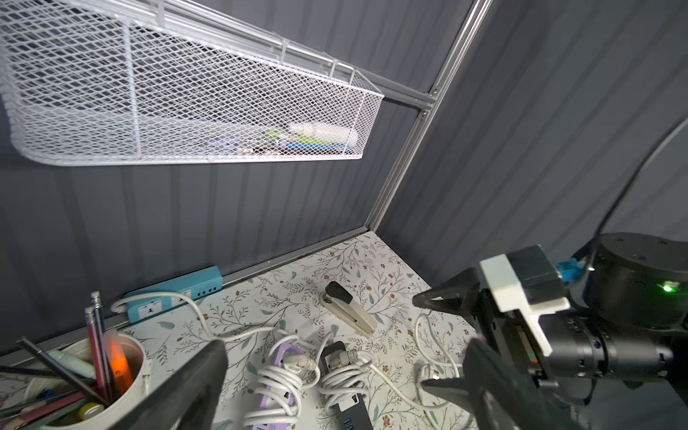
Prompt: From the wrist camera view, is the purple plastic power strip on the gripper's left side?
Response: Yep

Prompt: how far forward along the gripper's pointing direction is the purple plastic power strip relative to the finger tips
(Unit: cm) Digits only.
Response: 21.6

